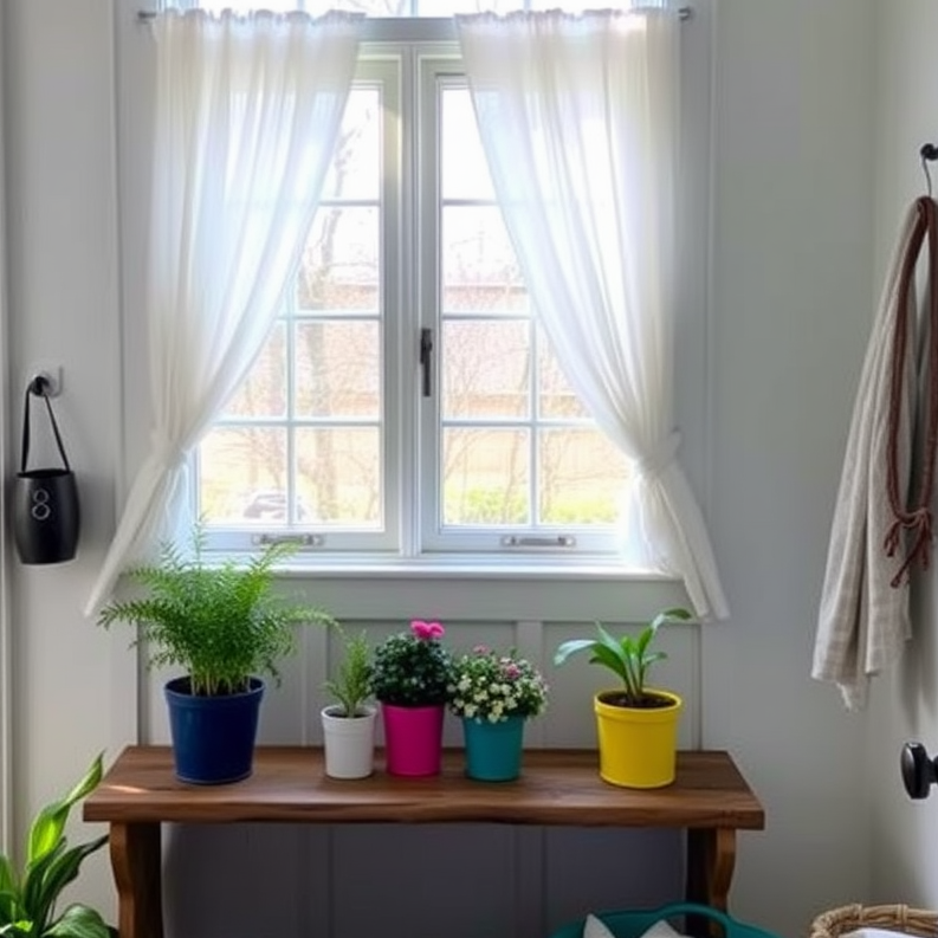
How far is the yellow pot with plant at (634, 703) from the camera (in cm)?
245.3
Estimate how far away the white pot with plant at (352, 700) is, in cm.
249.0
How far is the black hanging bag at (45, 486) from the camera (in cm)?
263.9
